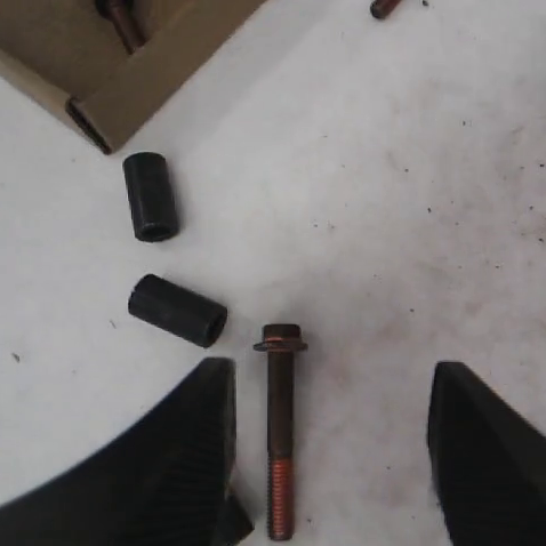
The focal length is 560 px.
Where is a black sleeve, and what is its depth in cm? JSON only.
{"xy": [179, 310], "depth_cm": 21.2}
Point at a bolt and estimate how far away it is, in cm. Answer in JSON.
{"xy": [280, 446], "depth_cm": 20.0}
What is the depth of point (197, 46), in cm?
25.4
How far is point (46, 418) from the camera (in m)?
0.21
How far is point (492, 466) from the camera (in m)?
0.08
